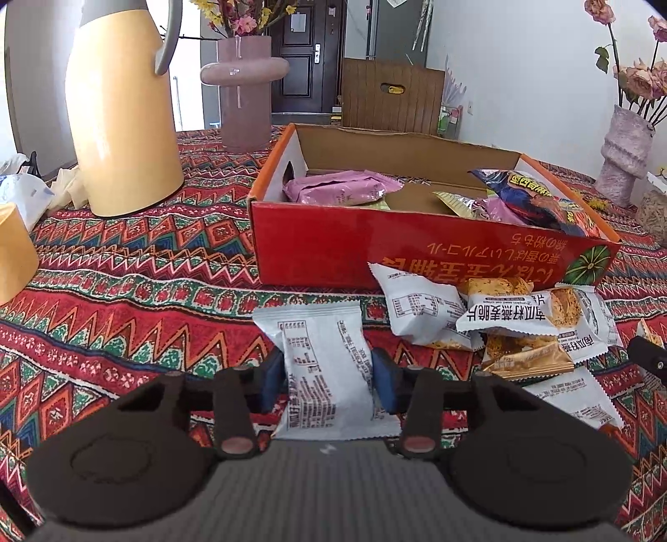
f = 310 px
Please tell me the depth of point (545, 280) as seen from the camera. I'd estimate 218 mm.
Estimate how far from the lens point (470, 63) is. I'd estimate 1493 mm.
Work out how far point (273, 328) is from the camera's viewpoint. Close to 149 mm.
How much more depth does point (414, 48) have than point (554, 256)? 2068 mm more distance.
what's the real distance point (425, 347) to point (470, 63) approx 2096 mm
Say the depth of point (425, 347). About 191 mm.
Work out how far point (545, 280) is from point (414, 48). About 3033 mm apart.
